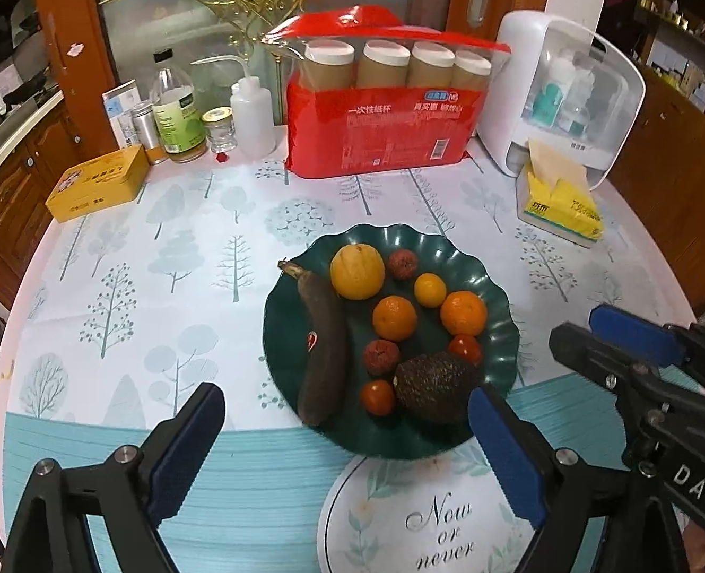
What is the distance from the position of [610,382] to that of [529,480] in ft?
0.20

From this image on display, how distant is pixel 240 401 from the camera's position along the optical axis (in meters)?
0.26

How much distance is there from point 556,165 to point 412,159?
0.723 feet

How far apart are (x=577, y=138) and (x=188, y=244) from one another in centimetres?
59.3

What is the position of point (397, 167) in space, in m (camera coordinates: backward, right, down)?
(-0.465, 0.068, -0.179)

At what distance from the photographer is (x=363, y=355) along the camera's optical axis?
10.75 inches

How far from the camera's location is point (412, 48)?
1.052ft

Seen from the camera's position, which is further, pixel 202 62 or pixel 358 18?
pixel 202 62

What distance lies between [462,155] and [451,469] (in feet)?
1.52

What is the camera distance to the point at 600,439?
9.84 inches

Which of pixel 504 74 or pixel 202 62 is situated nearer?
pixel 202 62

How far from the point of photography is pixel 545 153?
1.276 ft

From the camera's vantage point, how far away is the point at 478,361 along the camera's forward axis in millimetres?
276

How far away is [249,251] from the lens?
14.23 inches

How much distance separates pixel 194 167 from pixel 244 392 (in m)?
0.38

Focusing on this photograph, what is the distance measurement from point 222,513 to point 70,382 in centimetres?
22.4

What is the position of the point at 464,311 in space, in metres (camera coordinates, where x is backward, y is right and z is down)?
(-0.289, 0.104, 0.023)

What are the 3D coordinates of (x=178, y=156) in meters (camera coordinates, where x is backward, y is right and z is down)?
(-0.453, -0.284, -0.217)

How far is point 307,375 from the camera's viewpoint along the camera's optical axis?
0.25 meters

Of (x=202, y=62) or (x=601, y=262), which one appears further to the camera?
(x=601, y=262)

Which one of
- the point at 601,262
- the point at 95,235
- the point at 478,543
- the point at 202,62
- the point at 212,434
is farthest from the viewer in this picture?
the point at 601,262

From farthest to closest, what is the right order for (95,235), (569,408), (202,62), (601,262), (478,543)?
(601,262)
(95,235)
(202,62)
(569,408)
(478,543)

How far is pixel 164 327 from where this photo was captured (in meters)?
0.30
